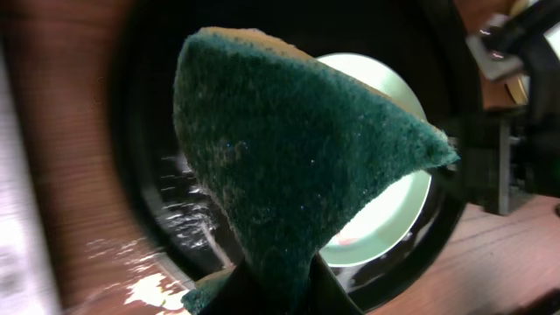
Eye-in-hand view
Need the closer of the surface at [419, 95] and the green sponge near [289, 166] to the camera. the green sponge near [289, 166]
How far does the surface at [287, 230] lie from the point of view of this shot? Round it. roughly 3 inches
delta depth the surface at [142, 234] vs the surface at [339, 217]? Round it. roughly 5 inches
If you measured straight from the surface at [496, 92] to the green sponge near [289, 166] with a ruler, what would you get? Round it. roughly 15 inches
I want to know how far the surface at [496, 92] is from the camera. Round it. roughly 13 inches
How far away from the viewer does the surface at [164, 183] sit? Round it. roughly 8 inches
what depth is the surface at [158, 253] at
Round it. roughly 8 inches
If you stretched a string from the surface at [419, 95] straight to the surface at [164, 183], how long would it be? Round it. roughly 10 inches
